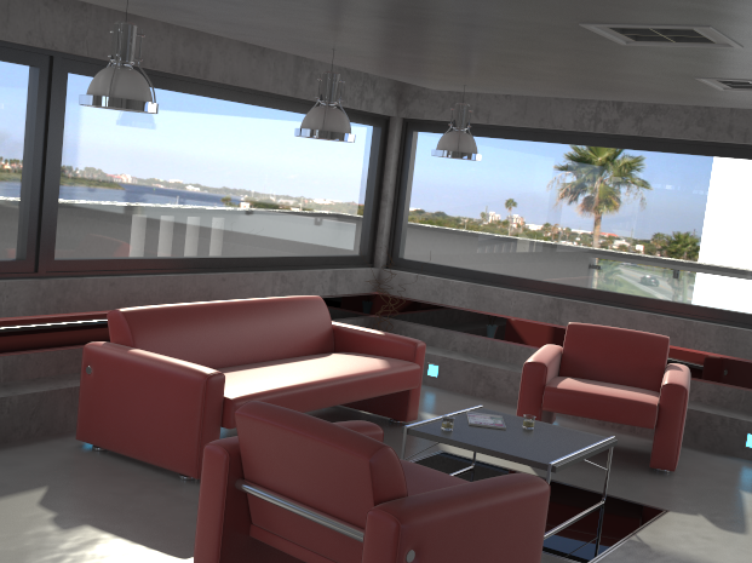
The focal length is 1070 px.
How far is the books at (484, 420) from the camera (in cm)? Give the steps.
Edge pixels: (467, 418), (505, 422)
True size: about 24.1 cm
Size in the image = sqrt((505 - 467)^2 + (422 - 418)^2) = 38 px
Distance = focal length * true size / size in the image = 1070 * 24.1 / 38 = 678.6 cm
